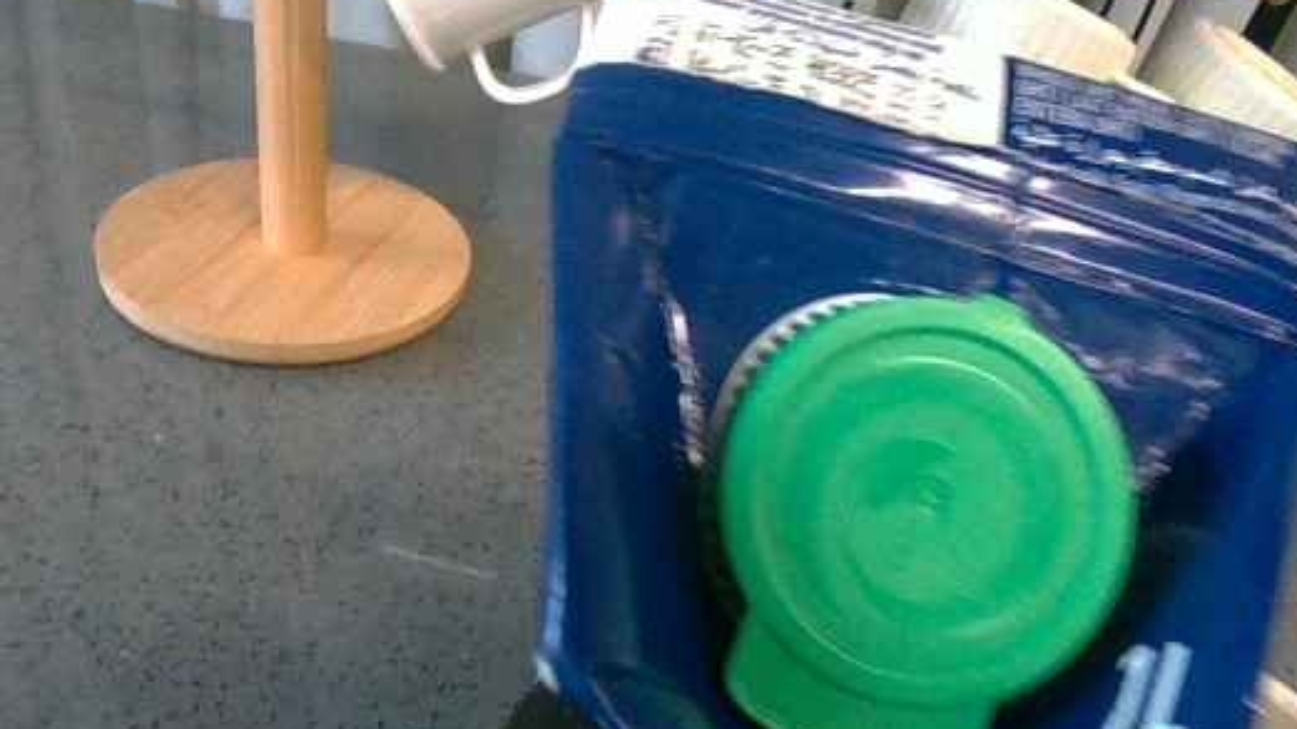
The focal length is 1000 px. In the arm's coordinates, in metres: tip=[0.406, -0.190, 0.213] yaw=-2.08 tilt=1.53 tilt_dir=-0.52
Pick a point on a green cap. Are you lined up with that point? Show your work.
Green cap: at (922, 536)
Where the gripper would land, going straight down: (803, 586)
Gap right in the picture ≈ -0.002 m
Gap up in the picture ≈ -0.022 m (as if seen from straight overhead; perspective puts the point's pixel above the landing spot)
Picture right, in the arm's axes = (cos(yaw), sin(yaw)) = (cos(-2.08), sin(-2.08)) = (-0.487, -0.873)
Picture up, in the arm's axes = (-sin(yaw), cos(yaw)) = (0.873, -0.487)
Move = gap right × picture right + gap up × picture up = -0.002 × (-0.487, -0.873) + (-0.022) × (0.873, -0.487) = (-0.018, 0.012) m
Target = tip + move = (0.406, -0.190) + (-0.018, 0.012) = (0.388, -0.178) m
Length of the move = √((-0.018)² + 0.012²) = 0.022 m
Lined up (within 0.02 m)? 0.022 ≥ 0.02, so no
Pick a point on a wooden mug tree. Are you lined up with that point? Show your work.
Wooden mug tree: at (290, 140)
Where the gripper would land, going straight down: (803, 586)
Gap right in the picture ≈ -0.139 m
Gap up in the picture ≈ 0.250 m
Picture right, in the arm's axes = (cos(yaw), sin(yaw)) = (cos(-2.08), sin(-2.08)) = (-0.487, -0.873)
Picture up, in the arm's axes = (-sin(yaw), cos(yaw)) = (0.873, -0.487)
Move = gap right × picture right + gap up × picture up = -0.139 × (-0.487, -0.873) + 0.250 × (0.873, -0.487) = (0.286, 0.000) m
Target = tip + move = (0.406, -0.190) + (0.286, 0.000) = (0.692, -0.190) m
Length of the move = √(0.286² + 0.000²) = 0.286 m
Lined up (within 0.02 m)? 0.286 ≥ 0.02, so no
